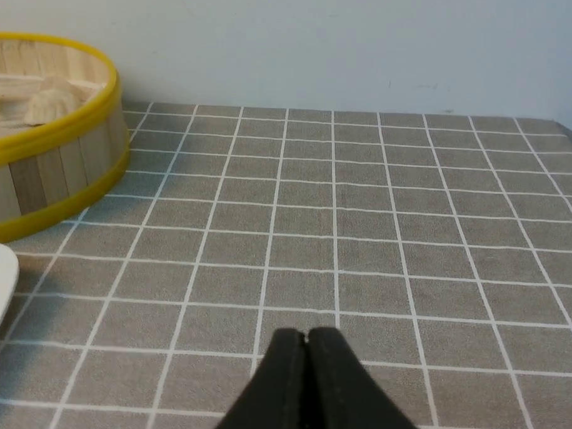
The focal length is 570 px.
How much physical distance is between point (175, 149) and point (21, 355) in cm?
25.2

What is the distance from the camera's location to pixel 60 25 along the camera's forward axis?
57.5 cm

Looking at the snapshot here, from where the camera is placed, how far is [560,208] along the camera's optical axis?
1.477 feet

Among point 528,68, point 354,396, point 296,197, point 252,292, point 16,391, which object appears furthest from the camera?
point 528,68

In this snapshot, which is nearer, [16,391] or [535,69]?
[16,391]

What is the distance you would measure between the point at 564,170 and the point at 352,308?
0.277 m

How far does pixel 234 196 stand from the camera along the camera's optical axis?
452 mm

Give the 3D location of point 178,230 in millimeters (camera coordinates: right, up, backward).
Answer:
(-78, -12, -412)

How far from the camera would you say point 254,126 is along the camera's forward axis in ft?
1.851

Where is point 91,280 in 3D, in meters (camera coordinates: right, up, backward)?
(-0.125, -0.042, -0.365)

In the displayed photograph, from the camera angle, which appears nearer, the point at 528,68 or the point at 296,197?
the point at 296,197

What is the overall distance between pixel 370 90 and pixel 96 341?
15.39 inches

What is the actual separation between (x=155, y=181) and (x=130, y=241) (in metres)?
0.084

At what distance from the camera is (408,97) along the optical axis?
1.955 ft

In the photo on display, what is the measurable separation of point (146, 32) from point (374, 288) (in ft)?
1.210

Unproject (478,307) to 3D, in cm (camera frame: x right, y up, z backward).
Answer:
(11.9, -5.8, -35.1)

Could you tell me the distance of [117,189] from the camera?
45.9cm

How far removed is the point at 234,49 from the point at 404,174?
0.222 m

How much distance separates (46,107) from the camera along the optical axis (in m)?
0.488

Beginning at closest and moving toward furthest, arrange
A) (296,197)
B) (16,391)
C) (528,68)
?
(16,391) → (296,197) → (528,68)

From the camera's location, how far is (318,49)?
1.879 feet

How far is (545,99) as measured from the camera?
58.8cm

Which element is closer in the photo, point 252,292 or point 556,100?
point 252,292
